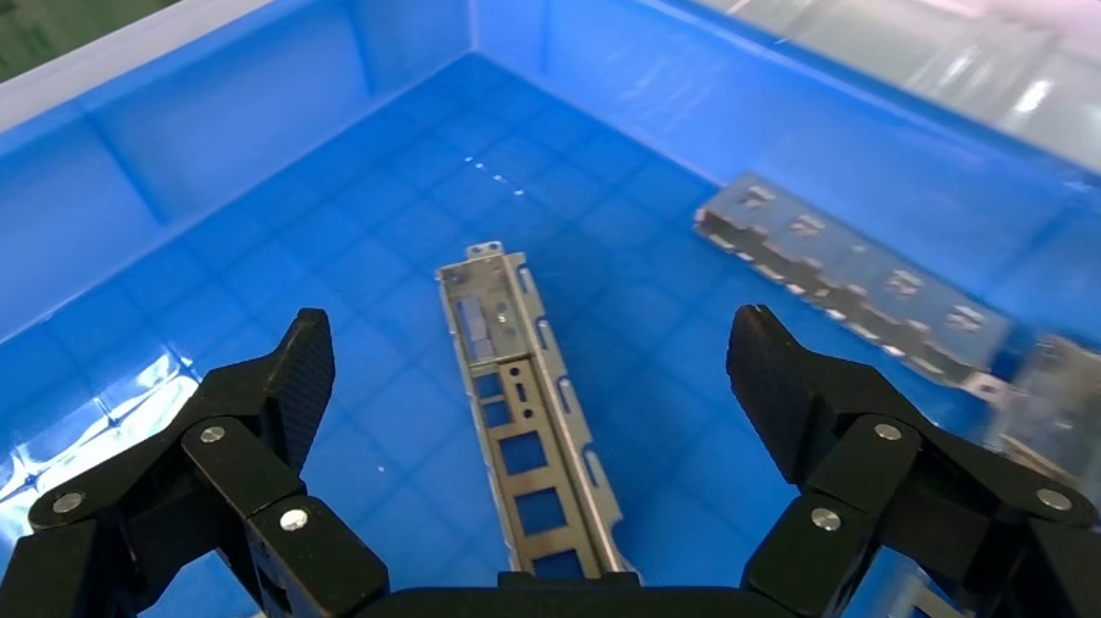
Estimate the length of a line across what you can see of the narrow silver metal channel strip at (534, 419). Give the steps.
Real size ≈ 12.3 cm
Edge pixels: (488, 243), (572, 564)
Size in the image = √((572 − 488)² + (564 − 243)²) = 332 px
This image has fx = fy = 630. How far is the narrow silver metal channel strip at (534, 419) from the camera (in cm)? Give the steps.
Distance = focal length × real size ÷ size in the image = 630 × 12.3 ÷ 332 = 23.3 cm
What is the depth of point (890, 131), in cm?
22.9
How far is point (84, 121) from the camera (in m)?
0.241
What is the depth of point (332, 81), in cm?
31.6
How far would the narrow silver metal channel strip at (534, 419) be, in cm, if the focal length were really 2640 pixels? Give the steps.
Distance = focal length × real size ÷ size in the image = 2640 × 12.3 ÷ 332 = 97.8 cm
